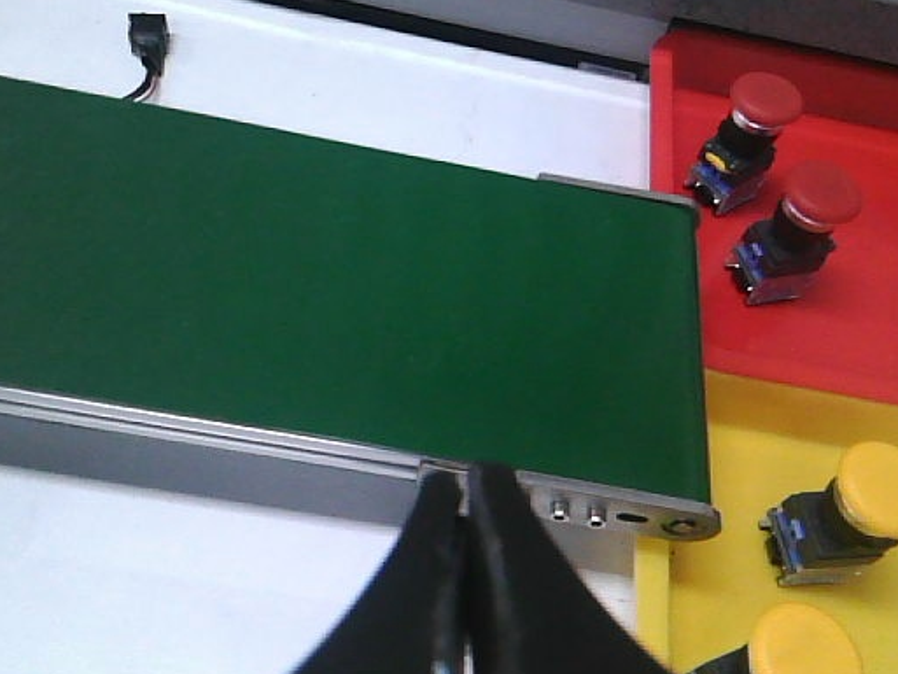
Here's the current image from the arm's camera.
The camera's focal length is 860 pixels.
The red button at (762, 97) sits toward which compass direction, east or west, if this photo was taken with the camera level and looking north? -> East
If the red button at (762, 97) were slid straight up to the top edge of the photo, would it still be in the right half? -> Yes
